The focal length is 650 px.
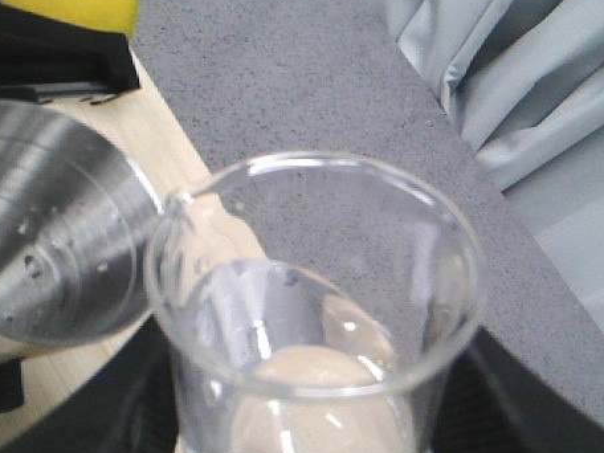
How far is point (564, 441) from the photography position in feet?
0.25

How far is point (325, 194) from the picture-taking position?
0.12 meters

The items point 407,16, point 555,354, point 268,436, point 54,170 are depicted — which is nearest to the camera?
point 268,436

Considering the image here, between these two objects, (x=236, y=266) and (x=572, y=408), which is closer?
(x=572, y=408)

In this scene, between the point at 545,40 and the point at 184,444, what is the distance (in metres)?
0.48

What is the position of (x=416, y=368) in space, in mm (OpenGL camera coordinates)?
(17, -21, -98)

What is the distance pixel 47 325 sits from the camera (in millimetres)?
136

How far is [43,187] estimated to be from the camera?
130 millimetres

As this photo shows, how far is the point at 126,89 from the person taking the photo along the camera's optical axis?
202 mm

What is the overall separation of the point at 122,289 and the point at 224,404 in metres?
0.04

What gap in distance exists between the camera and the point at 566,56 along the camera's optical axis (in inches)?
19.38

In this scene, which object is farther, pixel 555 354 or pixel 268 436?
pixel 555 354

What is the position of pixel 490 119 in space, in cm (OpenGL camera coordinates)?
(16.4, 9.3, -55.8)

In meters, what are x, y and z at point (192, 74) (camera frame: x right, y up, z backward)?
(-0.066, 0.092, -0.387)

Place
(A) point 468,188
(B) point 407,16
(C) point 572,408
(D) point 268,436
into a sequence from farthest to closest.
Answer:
(B) point 407,16 > (A) point 468,188 > (D) point 268,436 > (C) point 572,408

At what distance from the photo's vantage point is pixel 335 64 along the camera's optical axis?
50.3 cm

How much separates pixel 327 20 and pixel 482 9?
0.419ft

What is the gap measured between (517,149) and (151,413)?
510 mm

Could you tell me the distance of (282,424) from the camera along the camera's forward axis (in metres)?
0.11

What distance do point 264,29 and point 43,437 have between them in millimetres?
421

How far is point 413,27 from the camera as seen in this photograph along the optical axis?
1.939 ft

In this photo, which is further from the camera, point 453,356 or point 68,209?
point 68,209

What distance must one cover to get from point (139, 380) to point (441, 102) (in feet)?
1.75
